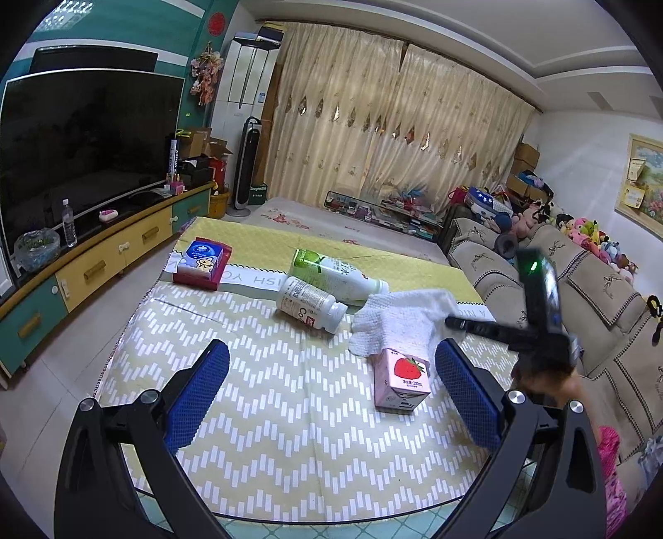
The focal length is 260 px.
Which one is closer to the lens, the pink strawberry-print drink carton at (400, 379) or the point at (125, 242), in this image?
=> The pink strawberry-print drink carton at (400, 379).
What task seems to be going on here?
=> Handling items on a table
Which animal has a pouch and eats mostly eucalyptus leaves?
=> The koala
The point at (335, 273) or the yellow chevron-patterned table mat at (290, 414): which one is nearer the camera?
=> The yellow chevron-patterned table mat.
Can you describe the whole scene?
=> A table with a patterned cover stands in a living room, holding two bottles, a pink carton, a packet and a white cloth. A large television sits on a low cabinet to the left, and a sofa with stuffed toys along its back is on the right. Long cream curtains hang at the back, and a hand holding a black device is visible on the right.
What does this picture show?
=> A gripper reaches toward a cloth-covered table with bottles, a small carton, a packet and a white cloth on it, in a living room.
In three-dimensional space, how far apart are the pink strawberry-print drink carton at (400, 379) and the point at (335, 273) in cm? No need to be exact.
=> 18 cm.
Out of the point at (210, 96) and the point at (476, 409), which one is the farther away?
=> The point at (210, 96).
